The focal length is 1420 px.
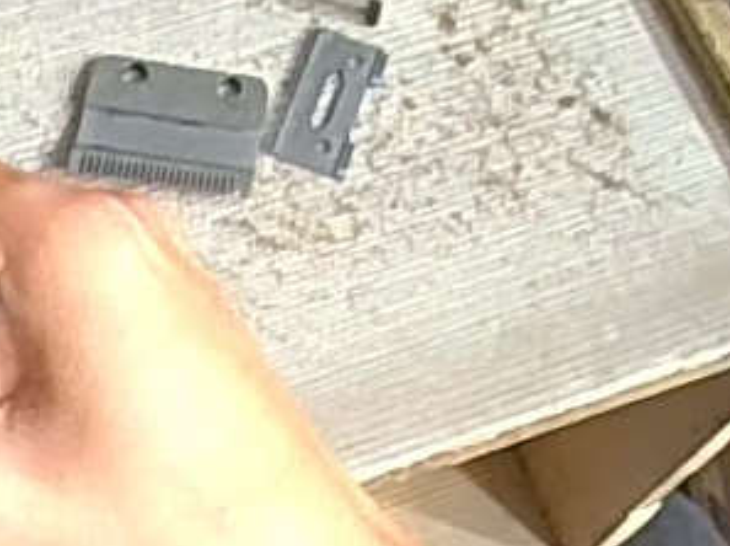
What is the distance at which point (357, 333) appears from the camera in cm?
34.2

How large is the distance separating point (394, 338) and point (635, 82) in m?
0.10

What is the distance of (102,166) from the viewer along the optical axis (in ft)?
1.14

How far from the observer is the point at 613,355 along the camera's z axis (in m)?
0.34

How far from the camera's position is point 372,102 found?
0.37 meters

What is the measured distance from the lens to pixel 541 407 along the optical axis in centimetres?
33.9

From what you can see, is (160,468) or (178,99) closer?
(160,468)

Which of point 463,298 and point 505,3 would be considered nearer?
point 463,298

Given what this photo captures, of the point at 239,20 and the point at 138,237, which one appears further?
the point at 239,20

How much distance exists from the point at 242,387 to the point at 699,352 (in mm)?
127

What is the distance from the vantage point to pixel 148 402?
0.26 metres

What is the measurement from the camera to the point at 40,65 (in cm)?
36.2

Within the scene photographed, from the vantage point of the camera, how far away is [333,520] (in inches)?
10.82

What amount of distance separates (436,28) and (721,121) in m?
0.08

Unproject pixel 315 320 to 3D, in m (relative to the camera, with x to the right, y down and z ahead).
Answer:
(-0.012, 0.012, 0.341)

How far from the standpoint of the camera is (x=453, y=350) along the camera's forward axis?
1.124ft

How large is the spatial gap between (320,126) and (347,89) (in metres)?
0.01

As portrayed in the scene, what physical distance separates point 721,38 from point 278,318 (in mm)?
137

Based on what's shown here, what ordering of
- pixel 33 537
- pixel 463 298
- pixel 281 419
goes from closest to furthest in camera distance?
pixel 33 537
pixel 281 419
pixel 463 298

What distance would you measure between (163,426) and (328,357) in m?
0.09

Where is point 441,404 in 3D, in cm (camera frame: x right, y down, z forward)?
(1.8, 3.1, 33.7)

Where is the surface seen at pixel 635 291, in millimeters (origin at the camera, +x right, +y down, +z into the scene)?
(66, 4, 352)

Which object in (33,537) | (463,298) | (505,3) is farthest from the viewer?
(505,3)
